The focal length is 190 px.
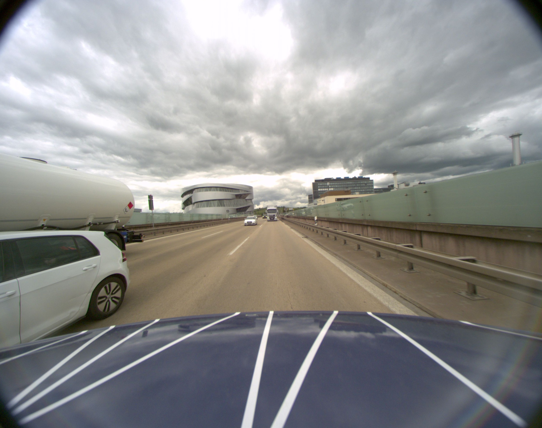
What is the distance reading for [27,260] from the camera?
221 cm

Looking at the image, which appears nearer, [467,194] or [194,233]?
[467,194]

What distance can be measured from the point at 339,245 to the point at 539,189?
21.2ft

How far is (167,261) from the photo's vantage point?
740cm

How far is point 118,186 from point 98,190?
1.28m

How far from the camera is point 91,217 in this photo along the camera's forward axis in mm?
6515

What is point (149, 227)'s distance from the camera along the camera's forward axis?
16.9 meters

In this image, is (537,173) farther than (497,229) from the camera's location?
No

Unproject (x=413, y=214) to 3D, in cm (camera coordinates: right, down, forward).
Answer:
(410, -4, 551)

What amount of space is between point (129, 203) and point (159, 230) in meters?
9.13

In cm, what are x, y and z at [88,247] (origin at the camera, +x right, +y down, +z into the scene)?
(-290, 50, 301)

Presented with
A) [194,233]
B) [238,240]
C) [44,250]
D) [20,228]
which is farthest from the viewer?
[194,233]

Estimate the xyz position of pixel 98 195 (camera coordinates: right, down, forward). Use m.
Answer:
(-6.15, -0.72, 6.75)

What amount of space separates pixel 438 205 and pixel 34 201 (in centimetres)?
1016

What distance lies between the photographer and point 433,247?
481 centimetres

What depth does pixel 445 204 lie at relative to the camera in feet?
14.6

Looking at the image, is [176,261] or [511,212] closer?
[511,212]

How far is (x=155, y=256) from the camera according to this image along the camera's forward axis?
835 cm

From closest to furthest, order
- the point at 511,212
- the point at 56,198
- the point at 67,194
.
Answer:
the point at 511,212 → the point at 56,198 → the point at 67,194

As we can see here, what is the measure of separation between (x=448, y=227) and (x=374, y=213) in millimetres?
3020

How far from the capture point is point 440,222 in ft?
15.2

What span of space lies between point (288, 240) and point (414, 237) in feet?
23.8

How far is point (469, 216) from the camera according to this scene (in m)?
3.88
